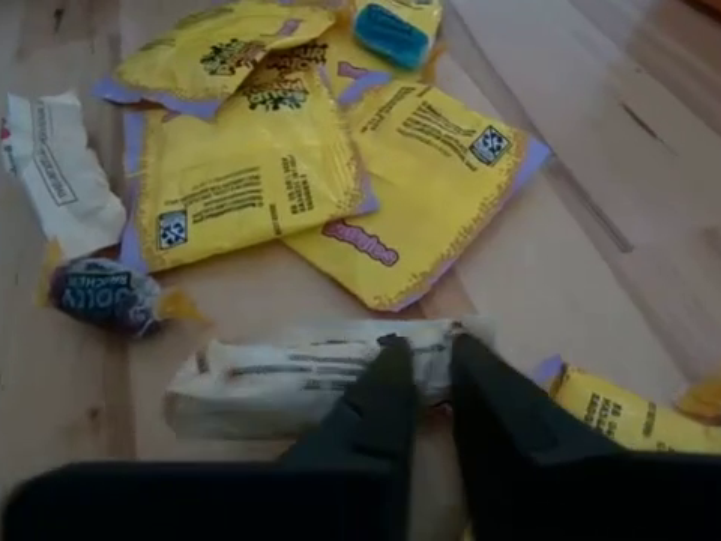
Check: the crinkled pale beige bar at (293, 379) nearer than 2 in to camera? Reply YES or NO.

NO

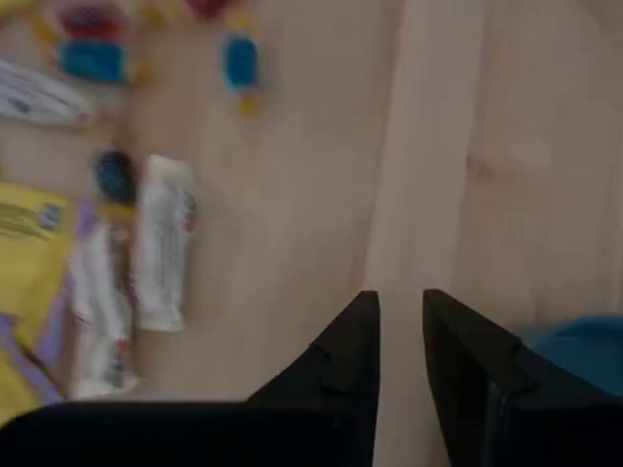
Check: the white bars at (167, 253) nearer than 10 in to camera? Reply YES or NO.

YES

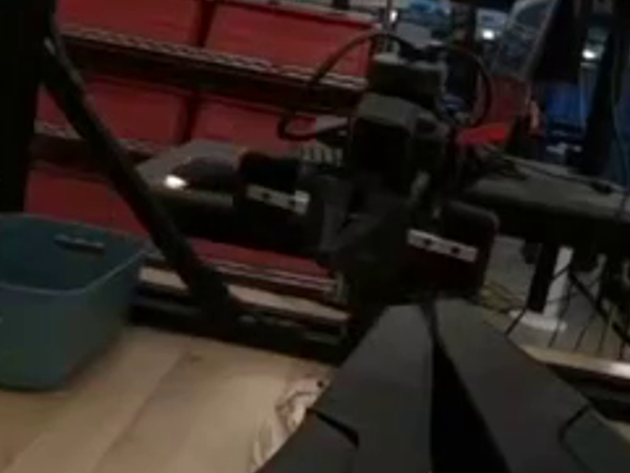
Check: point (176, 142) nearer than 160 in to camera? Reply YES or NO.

YES

